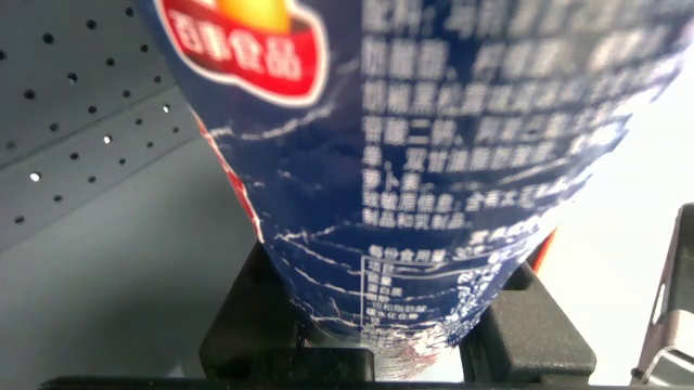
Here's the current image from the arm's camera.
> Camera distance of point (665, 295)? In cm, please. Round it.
In this image, the depth of point (665, 295) is roughly 38 cm.
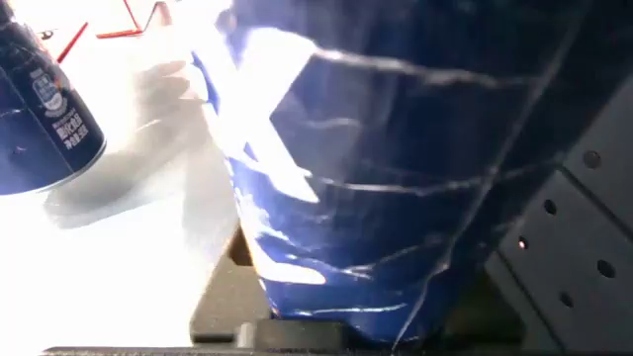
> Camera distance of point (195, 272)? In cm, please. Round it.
In this image, the depth of point (195, 272) is roughly 16 cm.
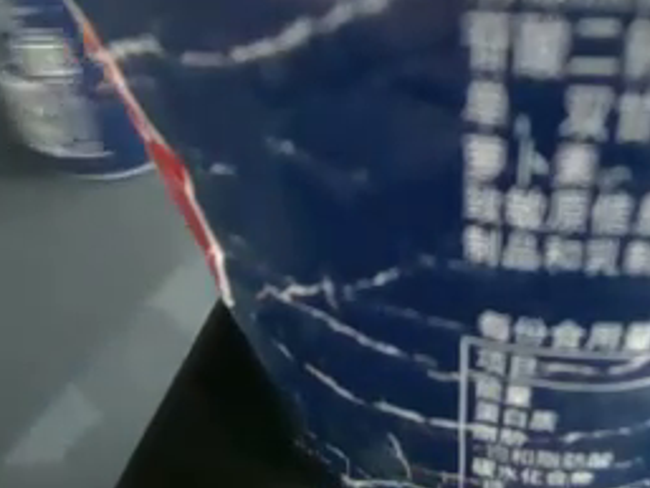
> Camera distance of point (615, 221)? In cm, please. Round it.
In this image, the depth of point (615, 221) is roughly 4 cm.
